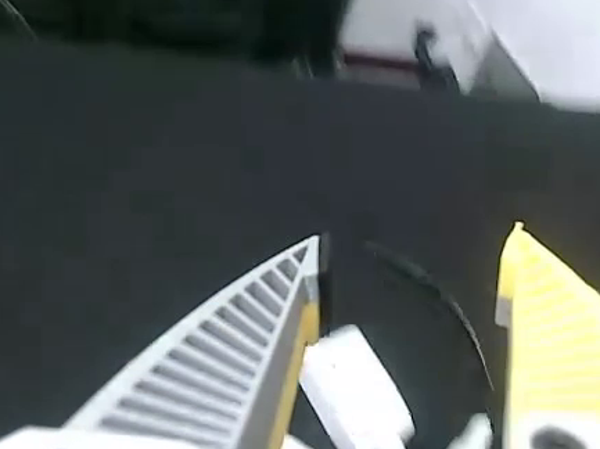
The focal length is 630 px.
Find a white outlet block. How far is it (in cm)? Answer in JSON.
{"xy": [355, 398], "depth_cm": 25.3}
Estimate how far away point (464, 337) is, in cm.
31.2
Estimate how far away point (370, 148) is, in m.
0.409
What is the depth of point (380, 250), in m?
0.343
